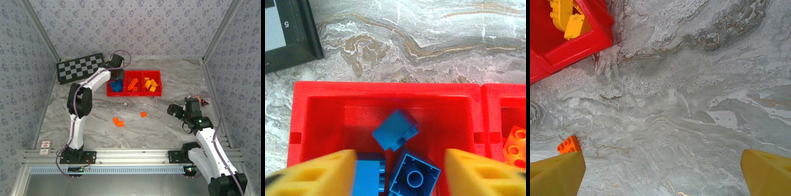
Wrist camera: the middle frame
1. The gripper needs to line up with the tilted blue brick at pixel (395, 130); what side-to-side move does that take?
Left: 0.3 cm.
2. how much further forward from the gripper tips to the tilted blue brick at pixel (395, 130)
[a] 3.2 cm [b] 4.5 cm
b
